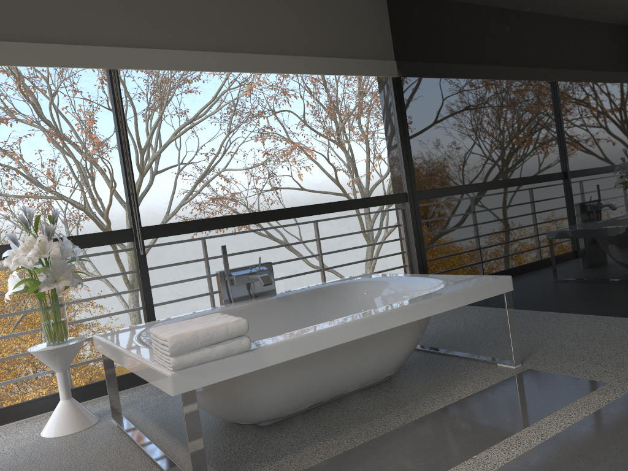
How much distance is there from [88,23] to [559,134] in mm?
3368

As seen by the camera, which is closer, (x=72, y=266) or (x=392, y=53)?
(x=72, y=266)

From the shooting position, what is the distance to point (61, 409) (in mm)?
3027

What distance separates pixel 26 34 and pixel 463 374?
3.38m

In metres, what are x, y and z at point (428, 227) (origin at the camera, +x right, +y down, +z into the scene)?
(1.08, -0.02, 5.10)

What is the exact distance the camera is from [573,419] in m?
2.25

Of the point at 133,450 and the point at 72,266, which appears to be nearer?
the point at 133,450

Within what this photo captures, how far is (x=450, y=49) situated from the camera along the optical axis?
462 cm

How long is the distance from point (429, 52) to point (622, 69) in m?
1.71

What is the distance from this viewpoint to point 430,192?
5.02m

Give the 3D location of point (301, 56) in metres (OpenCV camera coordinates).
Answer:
(-0.11, -1.46, 4.58)

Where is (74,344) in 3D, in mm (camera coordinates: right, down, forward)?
(-1323, 631, 3004)

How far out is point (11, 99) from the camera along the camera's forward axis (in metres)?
5.22

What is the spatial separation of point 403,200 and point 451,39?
1.49 m

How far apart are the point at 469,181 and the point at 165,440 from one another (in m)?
3.19

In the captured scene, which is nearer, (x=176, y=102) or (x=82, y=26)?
(x=82, y=26)

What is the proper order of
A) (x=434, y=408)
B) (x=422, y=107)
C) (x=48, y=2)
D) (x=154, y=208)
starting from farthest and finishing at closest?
(x=154, y=208) → (x=422, y=107) → (x=48, y=2) → (x=434, y=408)

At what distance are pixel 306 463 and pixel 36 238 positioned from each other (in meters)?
1.92

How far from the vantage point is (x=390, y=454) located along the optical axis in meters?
2.17

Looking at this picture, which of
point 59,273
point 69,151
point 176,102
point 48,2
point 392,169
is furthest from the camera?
point 69,151

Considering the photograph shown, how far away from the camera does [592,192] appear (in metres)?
3.76

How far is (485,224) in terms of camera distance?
456 centimetres

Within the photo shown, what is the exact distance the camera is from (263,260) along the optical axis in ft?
19.1
